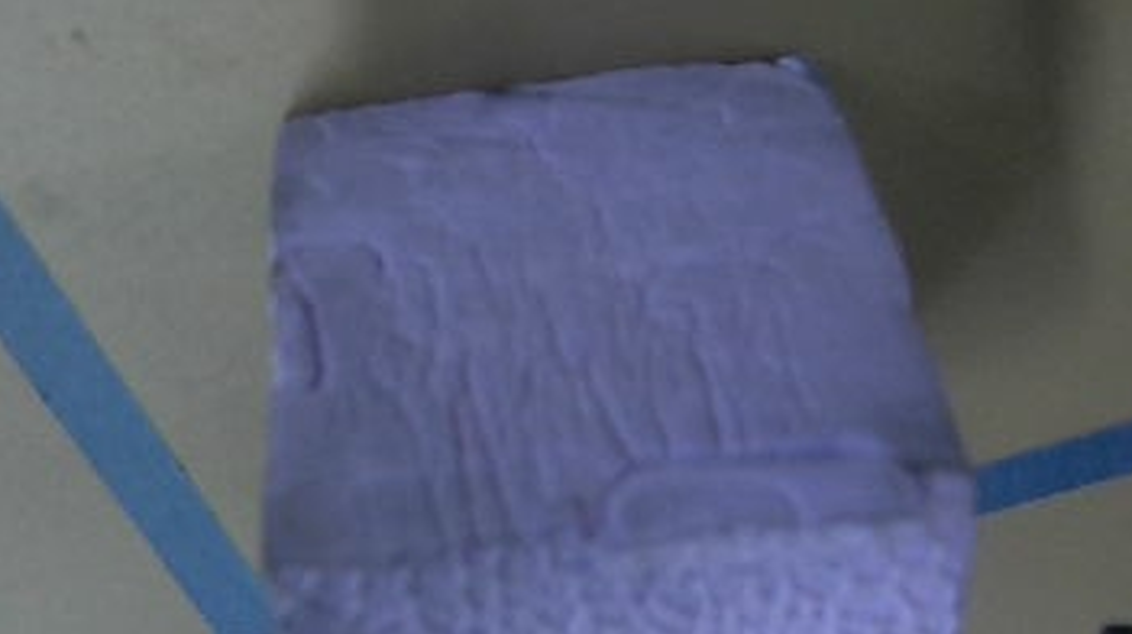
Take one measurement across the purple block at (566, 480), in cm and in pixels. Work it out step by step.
Real size ≈ 5.6 cm
Edge pixels: (266, 480), (968, 480)
Size in the image = 968 - 266 = 702 px
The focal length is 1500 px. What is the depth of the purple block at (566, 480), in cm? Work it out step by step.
Depth = focal length · real size / size in the image = 1500 · 5.6 / 702 = 12.0 cm
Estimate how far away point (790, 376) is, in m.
0.125
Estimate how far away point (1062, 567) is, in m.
0.219
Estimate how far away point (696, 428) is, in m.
0.121
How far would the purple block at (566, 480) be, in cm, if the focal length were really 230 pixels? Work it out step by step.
Depth = focal length · real size / size in the image = 230 · 5.6 / 702 = 1.8 cm
